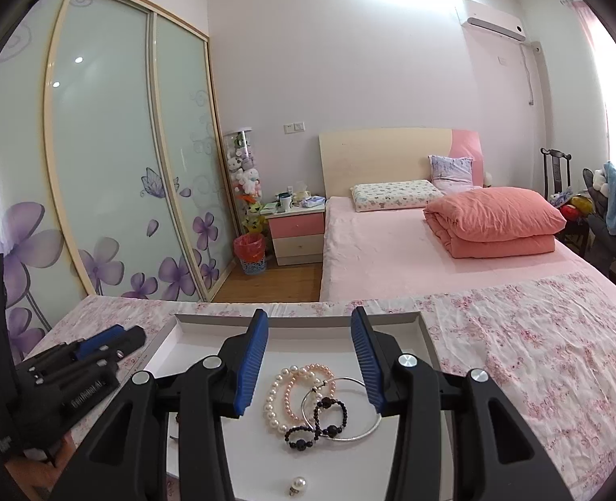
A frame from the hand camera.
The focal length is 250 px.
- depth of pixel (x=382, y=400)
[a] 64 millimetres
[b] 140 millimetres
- [a]
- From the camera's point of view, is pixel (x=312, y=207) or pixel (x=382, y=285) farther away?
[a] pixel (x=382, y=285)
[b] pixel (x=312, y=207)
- [b]
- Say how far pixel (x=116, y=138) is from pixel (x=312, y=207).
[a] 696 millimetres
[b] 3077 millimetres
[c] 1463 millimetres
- [c]
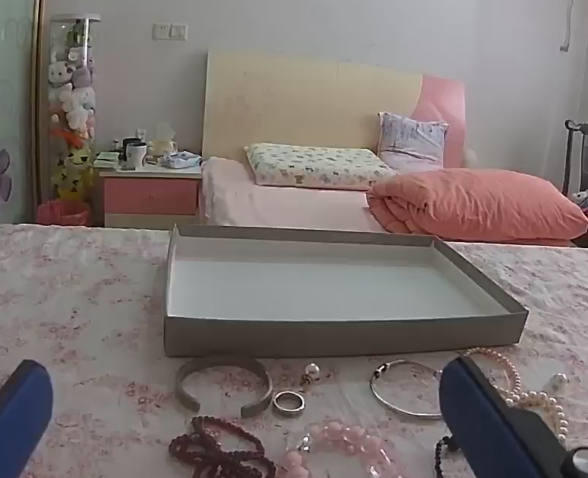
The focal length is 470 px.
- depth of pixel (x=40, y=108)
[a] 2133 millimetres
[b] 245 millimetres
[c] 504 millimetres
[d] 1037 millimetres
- [a]
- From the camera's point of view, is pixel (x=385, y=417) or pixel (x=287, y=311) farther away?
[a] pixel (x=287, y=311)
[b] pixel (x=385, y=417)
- [a]
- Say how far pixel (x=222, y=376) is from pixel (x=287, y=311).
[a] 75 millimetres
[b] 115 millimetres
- [b]
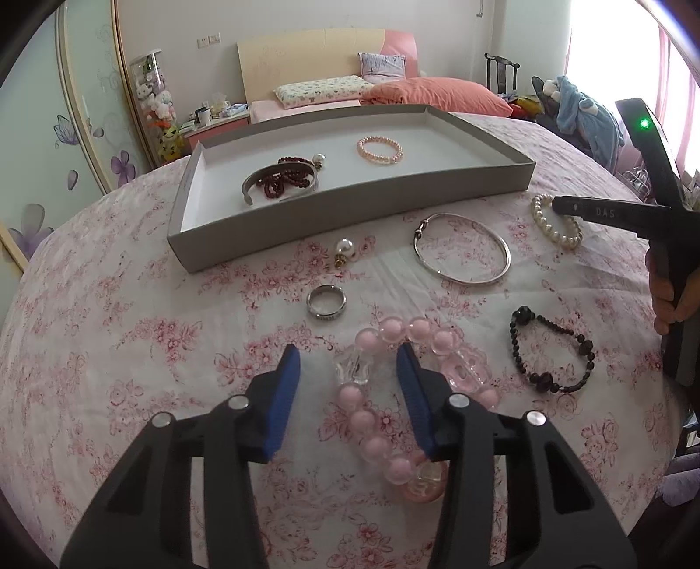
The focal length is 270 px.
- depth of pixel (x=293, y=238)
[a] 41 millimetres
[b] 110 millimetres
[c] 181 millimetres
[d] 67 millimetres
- [c]
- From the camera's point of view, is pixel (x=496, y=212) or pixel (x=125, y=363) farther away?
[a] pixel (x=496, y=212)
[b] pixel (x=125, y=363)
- [a]
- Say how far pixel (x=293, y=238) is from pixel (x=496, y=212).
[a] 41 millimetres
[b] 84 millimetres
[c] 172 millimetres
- [c]
